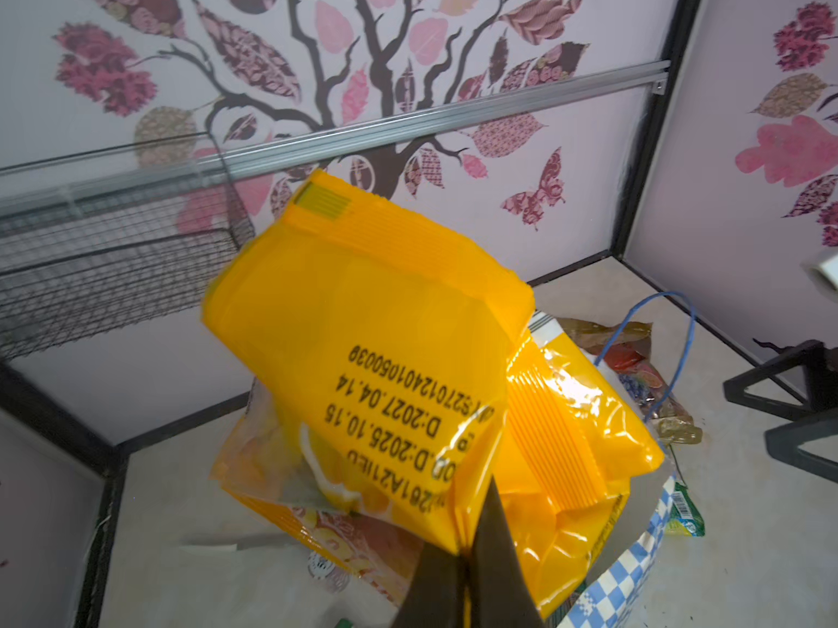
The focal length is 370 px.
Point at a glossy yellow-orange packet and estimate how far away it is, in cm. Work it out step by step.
Position in the image: (365, 309)
Edge pixels: (261, 235), (497, 440)
Size in pixels = sqrt((497 - 261)**2 + (440 - 235)**2) = 313 px
Real size ~ 6.8 cm
Distance from the camera = focal length * real size / size in pixels = 370 * 6.8 / 313 = 8.0 cm
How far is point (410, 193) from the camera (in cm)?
67.5
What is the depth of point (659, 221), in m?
0.910
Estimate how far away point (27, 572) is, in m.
0.475
